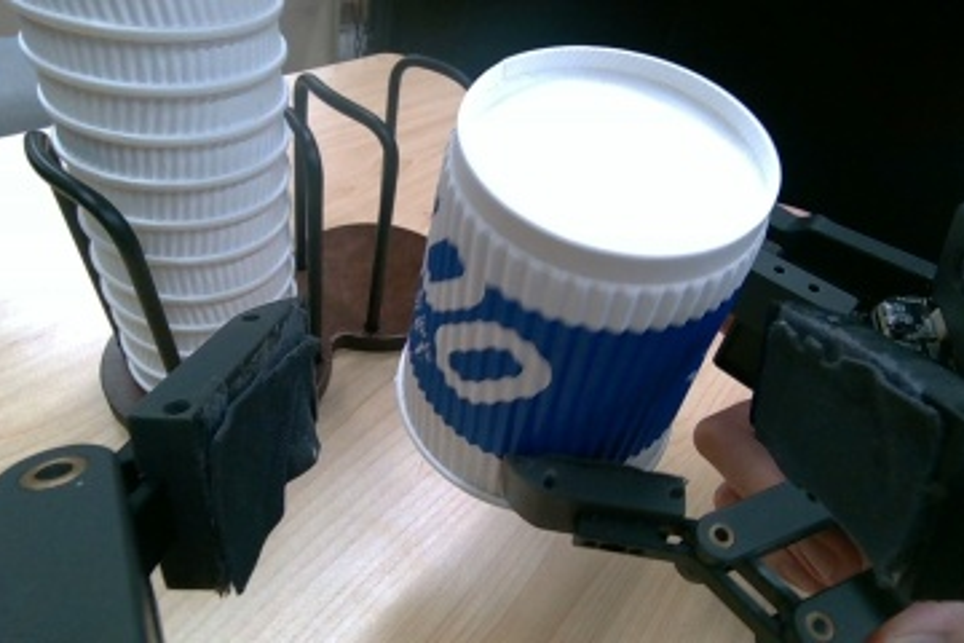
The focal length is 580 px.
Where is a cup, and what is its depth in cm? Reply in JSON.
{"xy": [609, 183], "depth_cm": 9.6}
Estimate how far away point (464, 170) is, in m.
0.097
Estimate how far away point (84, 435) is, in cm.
25.7
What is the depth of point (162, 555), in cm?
6.9
